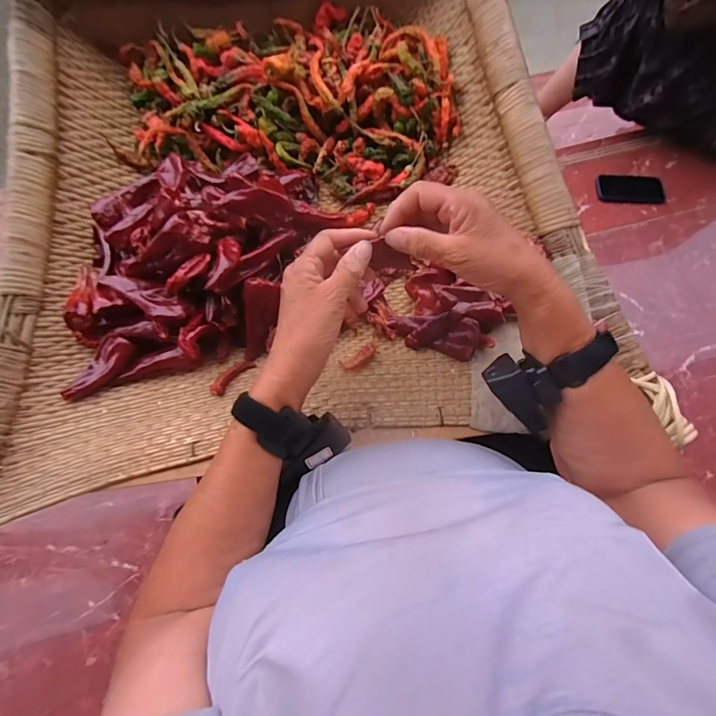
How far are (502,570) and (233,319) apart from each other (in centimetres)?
33.9

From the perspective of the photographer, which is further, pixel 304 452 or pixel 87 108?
pixel 87 108

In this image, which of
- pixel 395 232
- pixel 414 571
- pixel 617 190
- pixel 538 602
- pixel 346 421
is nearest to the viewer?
pixel 538 602

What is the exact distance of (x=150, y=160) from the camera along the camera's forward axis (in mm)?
520

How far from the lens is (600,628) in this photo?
0.633 feet

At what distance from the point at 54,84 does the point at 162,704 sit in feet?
2.013

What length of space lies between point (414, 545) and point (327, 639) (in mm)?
70

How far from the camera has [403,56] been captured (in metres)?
0.502

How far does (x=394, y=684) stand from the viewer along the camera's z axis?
174 mm

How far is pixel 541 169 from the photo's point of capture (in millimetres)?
441

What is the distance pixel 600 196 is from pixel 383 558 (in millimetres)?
1158

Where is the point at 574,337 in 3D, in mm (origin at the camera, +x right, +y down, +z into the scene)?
(171, -16, 322)

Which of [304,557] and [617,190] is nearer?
[304,557]

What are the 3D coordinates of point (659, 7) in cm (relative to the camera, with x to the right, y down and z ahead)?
(66.2, -77.0, 89.5)

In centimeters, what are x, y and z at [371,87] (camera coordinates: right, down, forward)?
(1.7, -34.2, 51.4)

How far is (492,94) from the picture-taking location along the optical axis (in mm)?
477

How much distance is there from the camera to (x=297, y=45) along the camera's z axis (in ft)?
1.711

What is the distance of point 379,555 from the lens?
0.235m

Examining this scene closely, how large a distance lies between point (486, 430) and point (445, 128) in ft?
1.221

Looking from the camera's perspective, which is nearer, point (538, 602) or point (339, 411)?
point (538, 602)

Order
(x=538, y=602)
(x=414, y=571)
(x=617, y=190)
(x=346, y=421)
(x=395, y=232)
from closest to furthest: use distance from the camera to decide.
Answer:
(x=538, y=602) → (x=414, y=571) → (x=395, y=232) → (x=346, y=421) → (x=617, y=190)

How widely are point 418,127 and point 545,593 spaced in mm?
511

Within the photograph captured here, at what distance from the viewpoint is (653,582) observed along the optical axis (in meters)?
0.227
